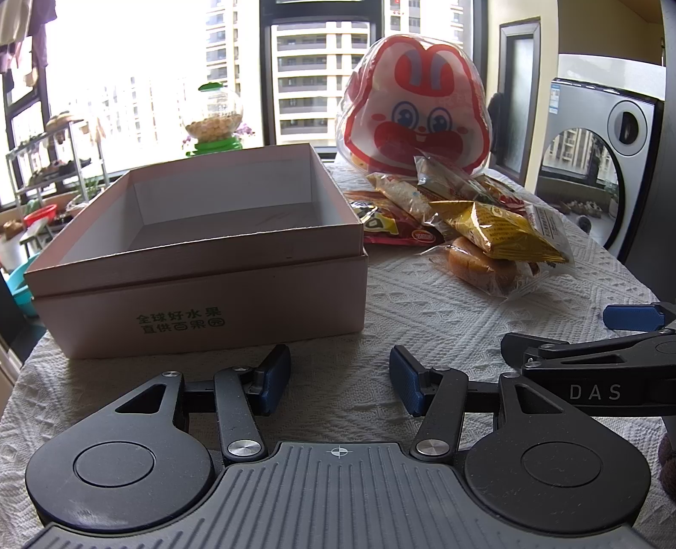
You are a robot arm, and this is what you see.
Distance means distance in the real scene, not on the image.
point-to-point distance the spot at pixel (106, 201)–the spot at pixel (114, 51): 8.1 feet
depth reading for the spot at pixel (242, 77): 5.6 feet
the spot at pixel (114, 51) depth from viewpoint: 4.8 feet
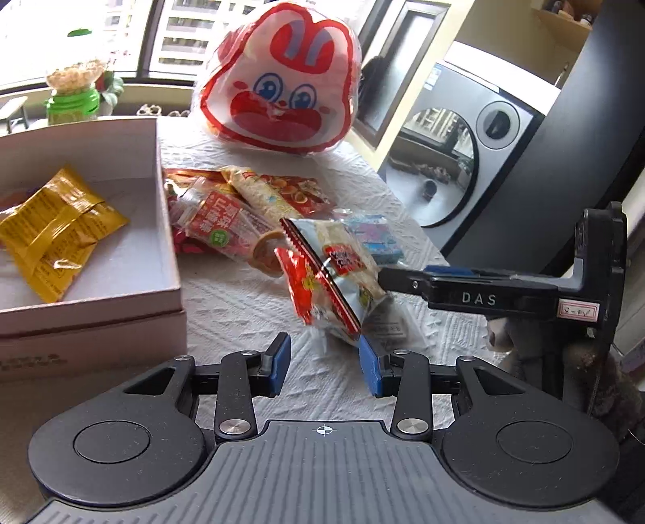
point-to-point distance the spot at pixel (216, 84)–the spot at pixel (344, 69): 0.5 feet
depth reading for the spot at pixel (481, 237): 3.1 feet
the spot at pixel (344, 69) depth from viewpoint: 1.1 feet
